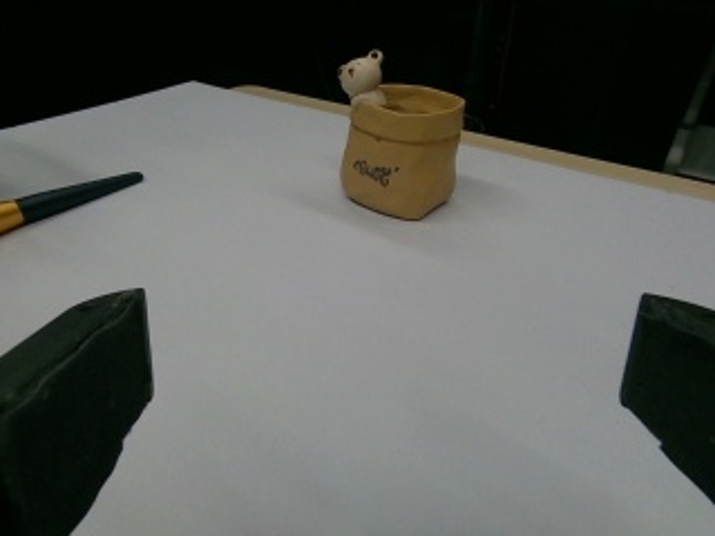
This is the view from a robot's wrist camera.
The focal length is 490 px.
Could you check which is nearer to the camera, point column 698, row 235 or point column 412, row 307?
point column 412, row 307
Can you tell how far point column 280, row 353 is from the camera (centimeters)? Just the number.
23.8
Roughly how far is point column 287, row 445 from point column 468, row 304 in the actual scene (centimeters)? Just the number.
12.8
Answer this for the image: point column 21, row 235 closer to the camera than point column 287, row 445? (Y/N)
N.
